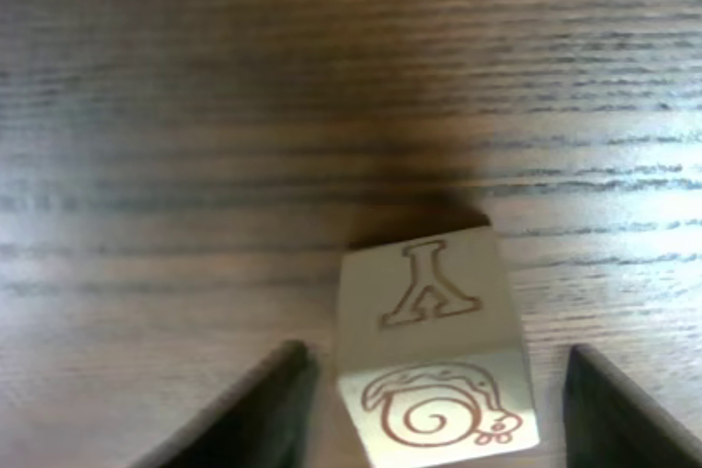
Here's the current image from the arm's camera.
Estimate the distance from the fingertips to the block. (in cm) Round it. Answer: 1 centimetre.
